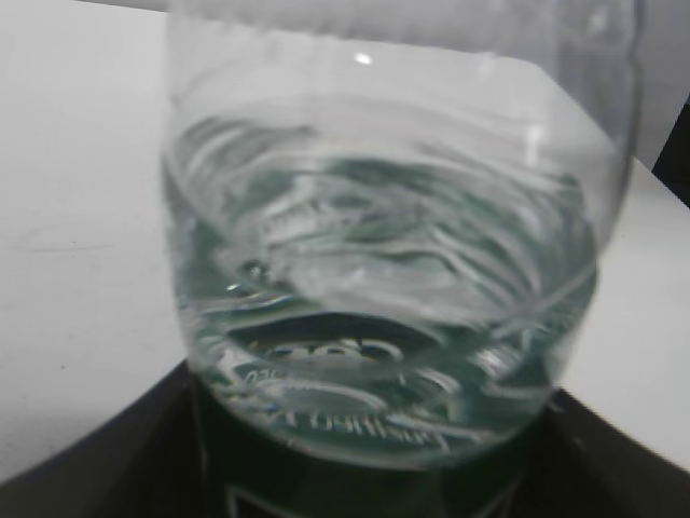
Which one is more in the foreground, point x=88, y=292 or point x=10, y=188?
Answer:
Point x=88, y=292 is closest.
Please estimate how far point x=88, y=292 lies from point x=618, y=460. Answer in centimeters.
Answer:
Looks like 15.6 cm.
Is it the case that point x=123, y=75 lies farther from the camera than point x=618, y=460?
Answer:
yes
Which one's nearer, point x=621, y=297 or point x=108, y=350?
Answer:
Point x=108, y=350 is closer to the camera.
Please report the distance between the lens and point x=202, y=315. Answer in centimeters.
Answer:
Somewhere near 17.1 cm.
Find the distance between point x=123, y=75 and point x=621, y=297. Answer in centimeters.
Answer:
Around 30.7 cm.
